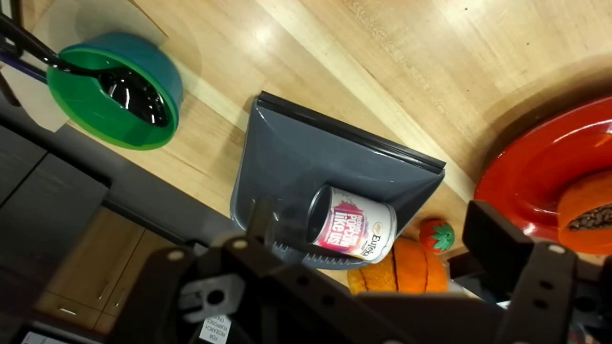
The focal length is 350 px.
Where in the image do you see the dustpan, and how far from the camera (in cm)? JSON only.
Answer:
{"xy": [291, 153], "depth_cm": 42.3}

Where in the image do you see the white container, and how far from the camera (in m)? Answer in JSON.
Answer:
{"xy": [356, 225], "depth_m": 0.411}

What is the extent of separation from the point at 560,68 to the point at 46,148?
2438 millimetres

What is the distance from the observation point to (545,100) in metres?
0.331

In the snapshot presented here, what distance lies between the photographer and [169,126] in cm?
35.9

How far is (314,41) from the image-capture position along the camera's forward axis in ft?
1.038

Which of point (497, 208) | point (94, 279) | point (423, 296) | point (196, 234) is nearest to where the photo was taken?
point (423, 296)

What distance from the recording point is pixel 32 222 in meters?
1.868

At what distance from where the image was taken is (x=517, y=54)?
0.301 m

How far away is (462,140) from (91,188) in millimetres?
2301

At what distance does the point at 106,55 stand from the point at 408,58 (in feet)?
0.859

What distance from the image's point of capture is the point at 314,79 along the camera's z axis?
1.136 feet

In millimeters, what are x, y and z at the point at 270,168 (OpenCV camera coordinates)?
(-46, -5, 446)

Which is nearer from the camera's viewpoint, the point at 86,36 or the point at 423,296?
the point at 423,296

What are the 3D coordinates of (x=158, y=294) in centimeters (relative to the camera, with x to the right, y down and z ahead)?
(-3.8, 3.1, 8.9)

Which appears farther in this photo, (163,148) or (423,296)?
(163,148)

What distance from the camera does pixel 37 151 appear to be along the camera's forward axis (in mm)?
2017

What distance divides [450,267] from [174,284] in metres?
0.540

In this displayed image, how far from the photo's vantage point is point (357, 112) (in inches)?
14.61
